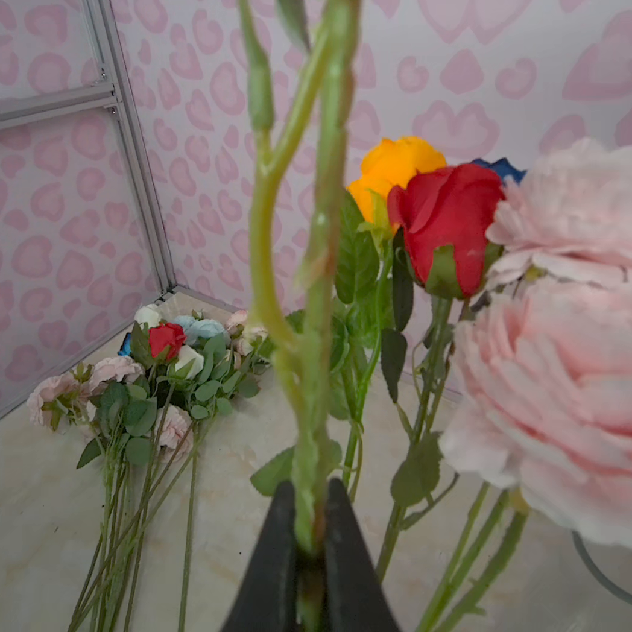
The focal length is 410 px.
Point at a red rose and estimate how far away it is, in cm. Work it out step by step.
Pixel: (445, 203)
Opposite edges: (388, 209), (484, 235)
Size in the image = sqrt((484 - 388)^2 + (235 - 209)^2) = 99 px
Actual size ≈ 4.6 cm
Depth = focal length * actual size / size in the image = 410 * 4.6 / 99 = 19.1 cm
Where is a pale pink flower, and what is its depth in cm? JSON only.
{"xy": [598, 417], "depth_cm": 10.0}
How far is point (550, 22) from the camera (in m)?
0.41
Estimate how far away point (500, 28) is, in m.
0.43
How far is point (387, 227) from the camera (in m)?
0.21
